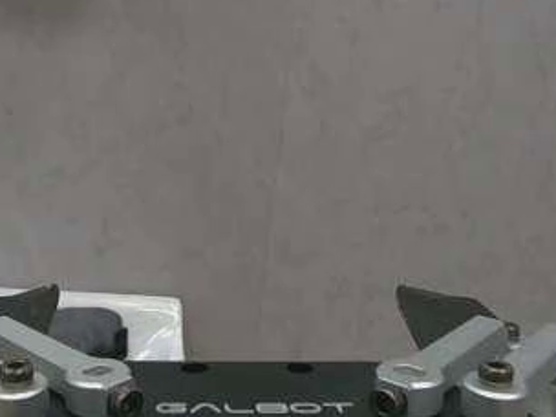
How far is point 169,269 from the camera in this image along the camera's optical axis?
67.3 cm

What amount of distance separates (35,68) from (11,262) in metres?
0.179

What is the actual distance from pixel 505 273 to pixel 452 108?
18.1 cm

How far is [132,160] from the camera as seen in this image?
2.093 feet

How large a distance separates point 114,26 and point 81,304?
25.3 centimetres

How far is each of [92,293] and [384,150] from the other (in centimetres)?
30.7

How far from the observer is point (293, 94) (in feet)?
2.162

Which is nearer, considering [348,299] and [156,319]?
[156,319]

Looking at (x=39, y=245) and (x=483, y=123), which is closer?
(x=39, y=245)

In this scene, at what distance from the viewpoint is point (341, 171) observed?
689mm

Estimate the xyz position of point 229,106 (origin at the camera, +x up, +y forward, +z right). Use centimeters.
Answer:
(9.3, 64.8, -4.5)

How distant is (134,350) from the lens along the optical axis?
24.77 inches

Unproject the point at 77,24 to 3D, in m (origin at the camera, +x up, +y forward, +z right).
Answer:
(0.160, 0.595, -0.175)

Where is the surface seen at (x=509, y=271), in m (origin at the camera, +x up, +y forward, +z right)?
(-0.062, 0.757, 0.230)

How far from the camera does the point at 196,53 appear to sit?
0.628m

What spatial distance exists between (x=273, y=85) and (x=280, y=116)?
3.0 cm

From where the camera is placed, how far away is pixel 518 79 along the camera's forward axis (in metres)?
0.705

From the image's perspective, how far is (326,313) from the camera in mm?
724

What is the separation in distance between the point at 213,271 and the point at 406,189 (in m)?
0.204

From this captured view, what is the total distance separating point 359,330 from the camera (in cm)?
73.7

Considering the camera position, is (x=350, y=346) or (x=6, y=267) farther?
(x=350, y=346)
